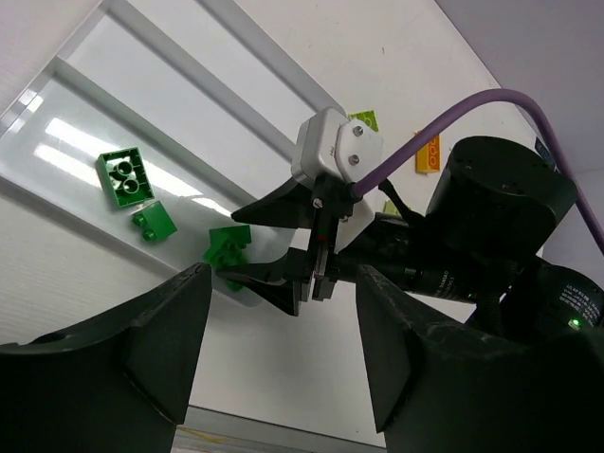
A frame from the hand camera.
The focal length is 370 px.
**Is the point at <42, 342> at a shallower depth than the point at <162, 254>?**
Yes

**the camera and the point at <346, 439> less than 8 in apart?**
No

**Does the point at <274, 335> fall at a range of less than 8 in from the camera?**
No

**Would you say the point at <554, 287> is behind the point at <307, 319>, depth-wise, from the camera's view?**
No

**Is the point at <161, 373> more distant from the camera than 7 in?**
No

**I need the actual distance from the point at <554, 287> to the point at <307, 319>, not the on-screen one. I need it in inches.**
10.7 in

